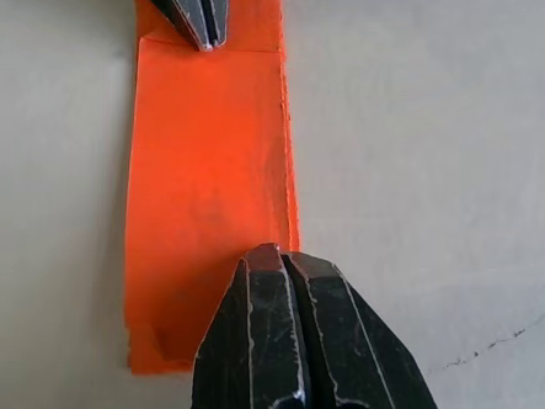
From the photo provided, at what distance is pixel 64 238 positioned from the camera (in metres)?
0.10

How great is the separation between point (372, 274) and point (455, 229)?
23 millimetres

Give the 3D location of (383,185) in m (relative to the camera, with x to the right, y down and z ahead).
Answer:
(0.026, -0.004, 0.115)

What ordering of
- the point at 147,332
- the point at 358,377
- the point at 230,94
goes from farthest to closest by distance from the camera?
the point at 230,94 → the point at 147,332 → the point at 358,377

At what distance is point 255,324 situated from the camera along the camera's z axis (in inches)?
2.70

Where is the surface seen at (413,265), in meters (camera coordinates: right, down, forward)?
(0.032, 0.014, 0.110)

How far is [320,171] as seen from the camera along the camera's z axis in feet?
0.37

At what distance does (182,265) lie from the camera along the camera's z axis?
0.10m

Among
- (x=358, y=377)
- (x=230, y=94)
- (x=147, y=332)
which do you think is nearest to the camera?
(x=358, y=377)

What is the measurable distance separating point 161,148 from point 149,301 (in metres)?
0.04

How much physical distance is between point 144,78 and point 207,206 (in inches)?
1.49

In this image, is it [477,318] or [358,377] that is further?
[477,318]

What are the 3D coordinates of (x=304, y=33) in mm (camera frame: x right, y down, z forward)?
(8, -44, 125)

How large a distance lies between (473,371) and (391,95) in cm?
6.7

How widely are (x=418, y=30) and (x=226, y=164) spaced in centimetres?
6.5

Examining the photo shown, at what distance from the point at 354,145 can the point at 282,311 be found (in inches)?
2.26

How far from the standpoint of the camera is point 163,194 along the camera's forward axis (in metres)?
0.11

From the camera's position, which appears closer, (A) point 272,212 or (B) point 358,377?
(B) point 358,377

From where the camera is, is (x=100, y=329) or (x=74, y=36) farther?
(x=74, y=36)

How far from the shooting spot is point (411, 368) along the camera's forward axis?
0.07 metres

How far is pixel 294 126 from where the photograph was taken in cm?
11.7

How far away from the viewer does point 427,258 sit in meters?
0.11

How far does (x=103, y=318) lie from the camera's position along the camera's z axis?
0.10 m
